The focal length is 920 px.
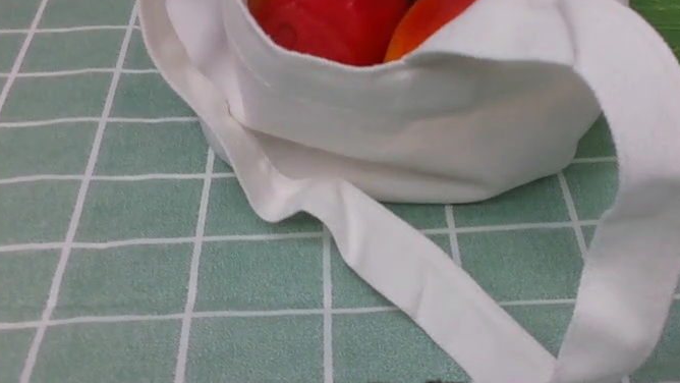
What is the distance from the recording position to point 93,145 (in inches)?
15.43

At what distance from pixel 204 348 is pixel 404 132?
0.321 feet

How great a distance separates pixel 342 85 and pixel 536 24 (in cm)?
7.0

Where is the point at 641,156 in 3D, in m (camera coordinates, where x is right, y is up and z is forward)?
(0.067, 0.008, 0.200)

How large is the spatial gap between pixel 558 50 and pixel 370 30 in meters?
0.14

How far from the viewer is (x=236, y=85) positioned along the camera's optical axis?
0.31 meters

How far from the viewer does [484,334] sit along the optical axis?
0.953ft

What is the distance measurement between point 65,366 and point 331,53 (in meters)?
0.15

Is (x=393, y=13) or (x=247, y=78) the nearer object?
(x=247, y=78)

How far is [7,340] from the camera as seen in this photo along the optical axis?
0.31 m

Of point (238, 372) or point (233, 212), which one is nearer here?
point (238, 372)

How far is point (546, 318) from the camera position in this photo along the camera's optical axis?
309 mm

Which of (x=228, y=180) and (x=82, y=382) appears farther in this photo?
(x=228, y=180)

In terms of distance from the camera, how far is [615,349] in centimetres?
24.3

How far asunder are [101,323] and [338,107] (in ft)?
0.36

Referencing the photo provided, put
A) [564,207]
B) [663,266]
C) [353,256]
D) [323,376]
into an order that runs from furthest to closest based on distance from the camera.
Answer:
[564,207] > [353,256] > [323,376] > [663,266]

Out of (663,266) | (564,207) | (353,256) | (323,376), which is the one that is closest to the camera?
(663,266)

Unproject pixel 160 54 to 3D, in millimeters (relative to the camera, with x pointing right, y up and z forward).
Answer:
(-62, 47, 326)

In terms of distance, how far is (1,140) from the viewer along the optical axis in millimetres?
397

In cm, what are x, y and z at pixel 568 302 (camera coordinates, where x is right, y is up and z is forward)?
(7.9, -3.8, 31.4)

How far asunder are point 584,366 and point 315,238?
0.13 m

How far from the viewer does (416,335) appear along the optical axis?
305 millimetres

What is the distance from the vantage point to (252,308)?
0.32 meters
